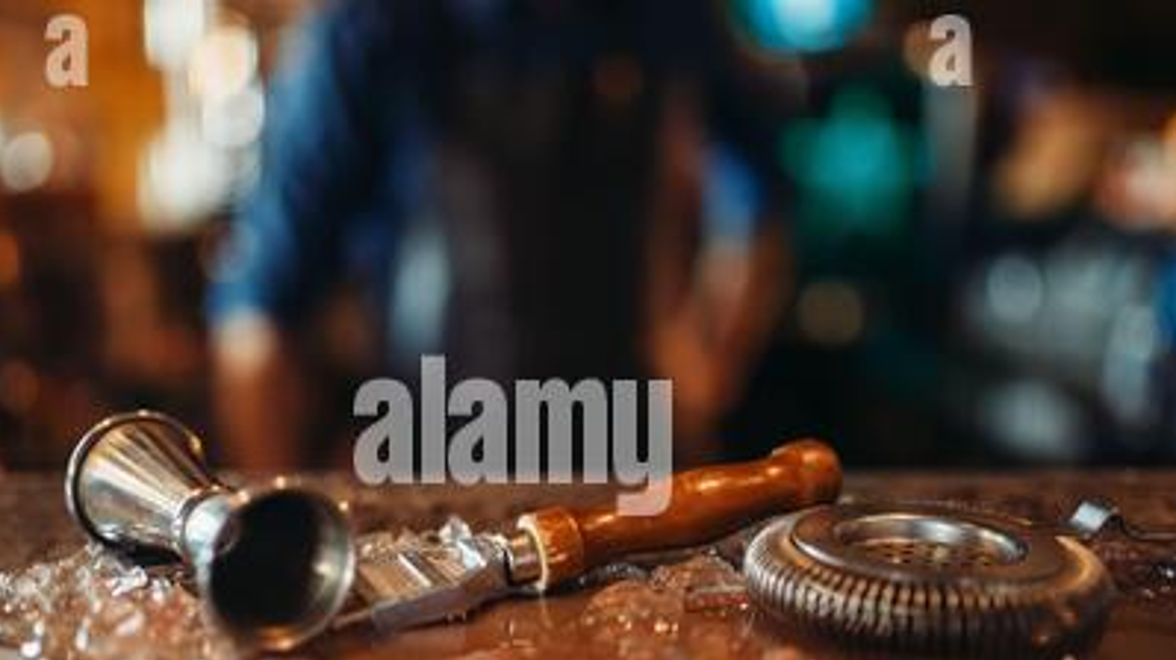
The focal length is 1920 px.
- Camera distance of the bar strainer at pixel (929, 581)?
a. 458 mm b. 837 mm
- a. 458 mm
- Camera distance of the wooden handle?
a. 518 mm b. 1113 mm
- a. 518 mm
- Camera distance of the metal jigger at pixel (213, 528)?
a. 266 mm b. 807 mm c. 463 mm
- c. 463 mm
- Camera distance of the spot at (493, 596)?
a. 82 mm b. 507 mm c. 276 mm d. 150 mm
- b. 507 mm
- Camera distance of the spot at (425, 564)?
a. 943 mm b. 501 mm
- b. 501 mm
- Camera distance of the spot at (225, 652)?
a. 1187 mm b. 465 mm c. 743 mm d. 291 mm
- b. 465 mm
